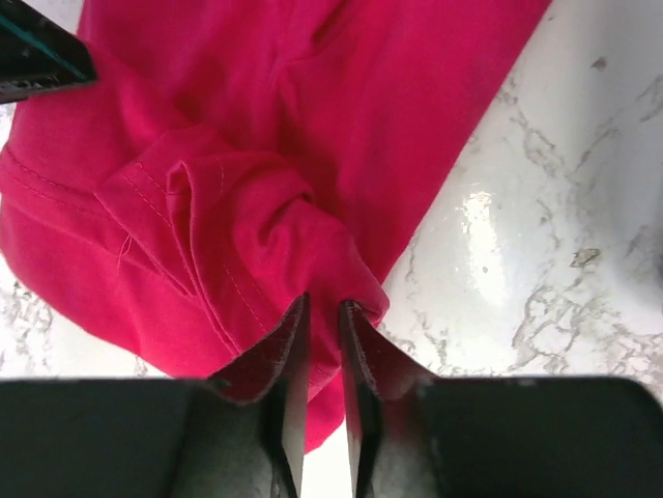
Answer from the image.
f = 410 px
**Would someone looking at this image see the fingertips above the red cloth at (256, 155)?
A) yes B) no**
B

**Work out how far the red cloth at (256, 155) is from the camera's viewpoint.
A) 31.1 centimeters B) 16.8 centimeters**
B

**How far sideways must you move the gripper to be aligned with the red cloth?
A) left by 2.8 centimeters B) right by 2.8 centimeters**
A

